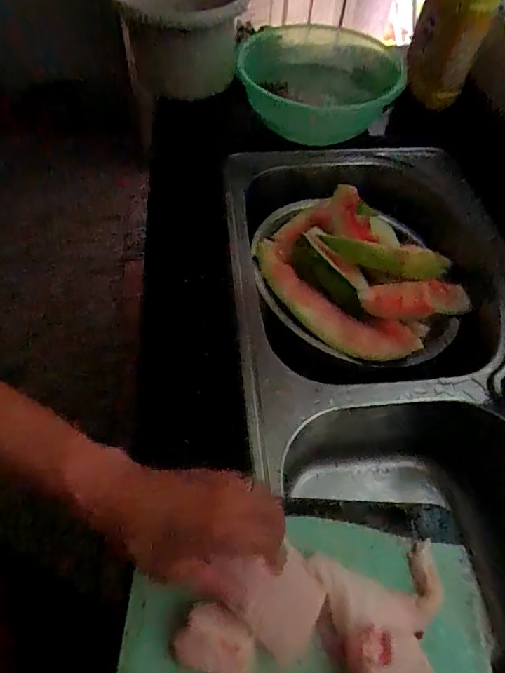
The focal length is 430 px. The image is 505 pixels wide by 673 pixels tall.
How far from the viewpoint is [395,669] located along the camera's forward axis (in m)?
0.319

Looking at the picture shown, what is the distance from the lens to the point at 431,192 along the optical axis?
90.4 centimetres

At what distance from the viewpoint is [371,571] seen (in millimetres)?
378

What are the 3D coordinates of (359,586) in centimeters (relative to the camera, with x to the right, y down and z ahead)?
(9.1, 21.3, 36.6)

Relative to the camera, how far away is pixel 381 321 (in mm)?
656

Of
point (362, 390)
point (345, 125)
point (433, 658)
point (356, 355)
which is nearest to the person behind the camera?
point (433, 658)

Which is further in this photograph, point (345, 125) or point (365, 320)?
point (345, 125)

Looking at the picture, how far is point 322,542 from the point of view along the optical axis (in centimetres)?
38.6

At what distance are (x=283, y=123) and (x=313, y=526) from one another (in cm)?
62.8

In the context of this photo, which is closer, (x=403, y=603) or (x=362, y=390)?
(x=403, y=603)

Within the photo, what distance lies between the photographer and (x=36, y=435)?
12.29 inches

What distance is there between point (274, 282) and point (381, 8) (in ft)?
5.388

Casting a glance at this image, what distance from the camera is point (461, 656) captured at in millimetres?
351

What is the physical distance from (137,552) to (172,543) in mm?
24

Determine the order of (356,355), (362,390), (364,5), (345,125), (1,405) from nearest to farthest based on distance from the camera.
(1,405)
(362,390)
(356,355)
(345,125)
(364,5)

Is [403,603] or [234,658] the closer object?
[234,658]

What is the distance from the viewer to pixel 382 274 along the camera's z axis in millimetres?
669

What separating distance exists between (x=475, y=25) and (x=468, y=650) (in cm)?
88.2

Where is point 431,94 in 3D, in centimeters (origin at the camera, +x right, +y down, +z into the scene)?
(33.6, -45.6, 80.8)

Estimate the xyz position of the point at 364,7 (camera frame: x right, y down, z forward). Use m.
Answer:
(0.426, -1.255, 1.637)

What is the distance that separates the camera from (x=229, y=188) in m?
0.803

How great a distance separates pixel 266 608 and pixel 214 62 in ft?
3.260

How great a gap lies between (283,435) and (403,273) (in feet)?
1.120
